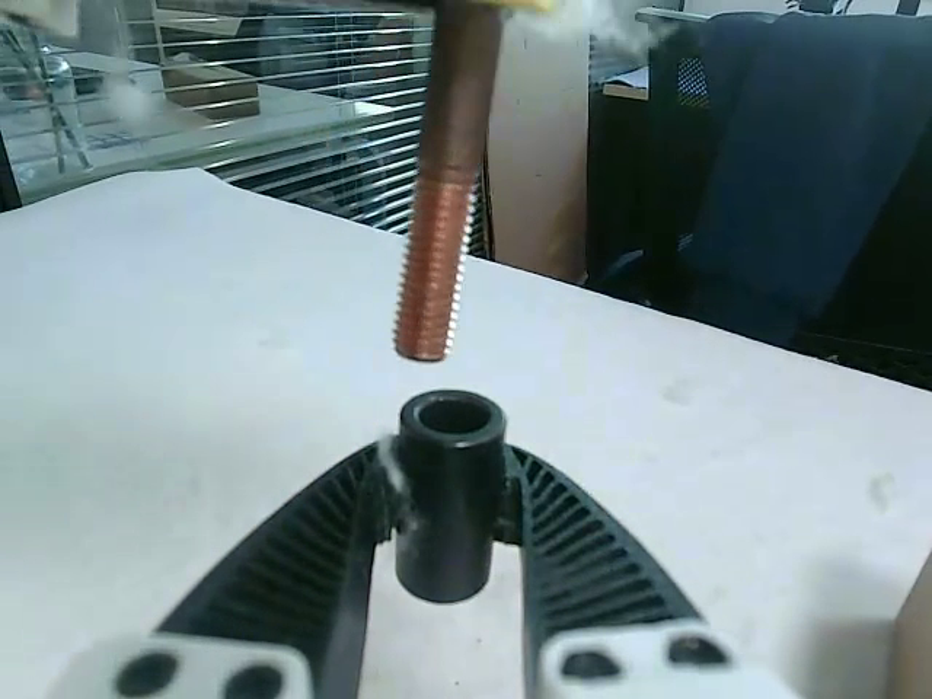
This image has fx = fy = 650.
For the sleeve near (449,510) versus the bolt near (447,191), closer to the camera is the bolt.
End to end, the sleeve near (449,510) spans about 0.04 m.
Between the bolt near (447,191) and the sleeve near (449,510), the distance is 0.06 m.
The breadth of the sleeve near (449,510) is about 0.02 m.
